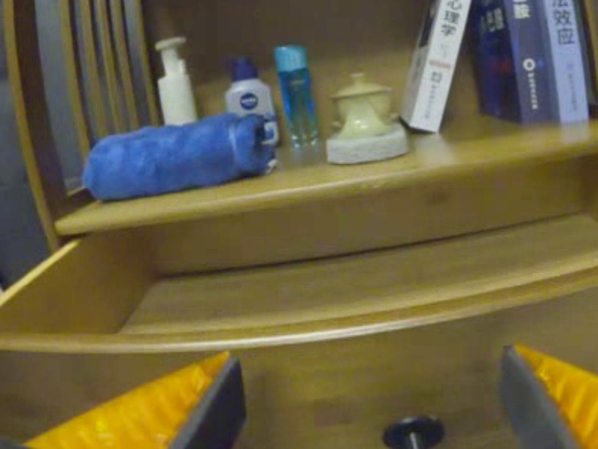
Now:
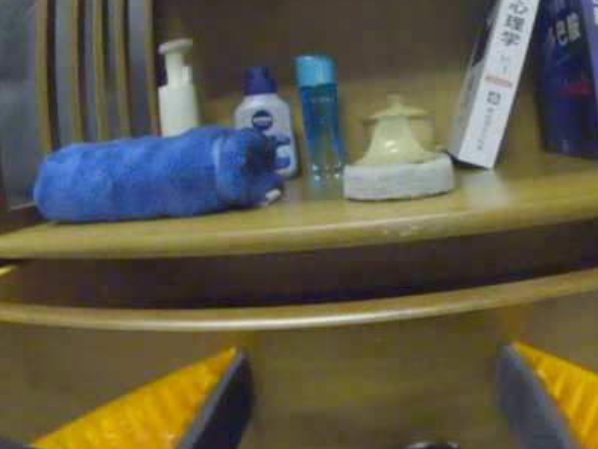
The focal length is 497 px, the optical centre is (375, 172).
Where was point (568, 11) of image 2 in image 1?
[494, 5]
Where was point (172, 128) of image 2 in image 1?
[173, 112]
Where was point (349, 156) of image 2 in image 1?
[324, 128]
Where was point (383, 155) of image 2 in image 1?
[354, 131]
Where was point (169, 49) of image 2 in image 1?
[164, 46]
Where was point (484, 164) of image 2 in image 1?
[431, 129]
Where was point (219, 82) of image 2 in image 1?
[207, 69]
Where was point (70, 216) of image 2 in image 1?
[119, 194]
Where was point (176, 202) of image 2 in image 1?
[205, 176]
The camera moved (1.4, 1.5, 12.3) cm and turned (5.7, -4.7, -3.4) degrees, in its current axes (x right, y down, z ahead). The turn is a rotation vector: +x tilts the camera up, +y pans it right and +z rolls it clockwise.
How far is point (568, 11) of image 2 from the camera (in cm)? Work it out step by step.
Same point in image 1: (494, 5)
Lens distortion: too large to triangulate
Depth ≈ 41.0 cm
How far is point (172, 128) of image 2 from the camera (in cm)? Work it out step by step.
Same point in image 1: (173, 112)
Lens distortion: too large to triangulate
Depth ≈ 50.9 cm
